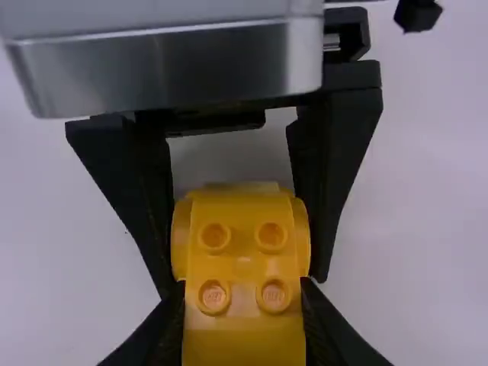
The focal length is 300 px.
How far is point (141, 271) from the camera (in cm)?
14.0
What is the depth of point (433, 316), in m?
0.130
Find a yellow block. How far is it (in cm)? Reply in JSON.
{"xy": [241, 236], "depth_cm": 8.9}
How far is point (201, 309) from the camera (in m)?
0.078
